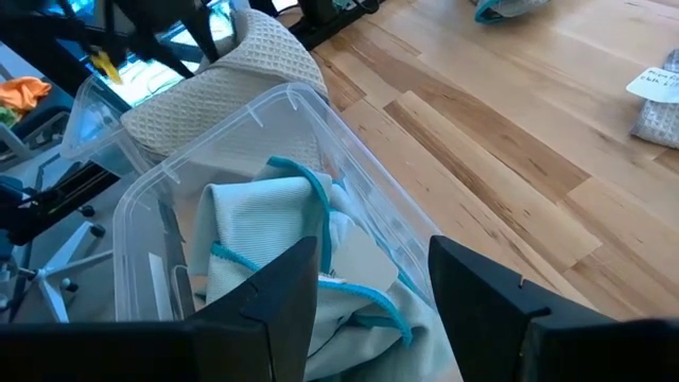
Can you tell me which is farther away, the spot at (626, 183) or the spot at (479, 316)?
(A) the spot at (479, 316) (B) the spot at (626, 183)
Answer: B
From the camera's point of view, is the spot at (258, 206) more than 9.6 cm away?
(A) Yes (B) No
Answer: A
Find out if the spot at (602, 146) is farther than 70 cm from the camera
(A) Yes (B) No
Answer: B
Estimate depth: the spot at (16, 48).
(A) 42 cm (B) 20 cm (C) 175 cm (D) 85 cm
Answer: A
If I'm looking through this camera, how far away is the spot at (119, 223)?
(A) 27 cm (B) 13 cm
Answer: A
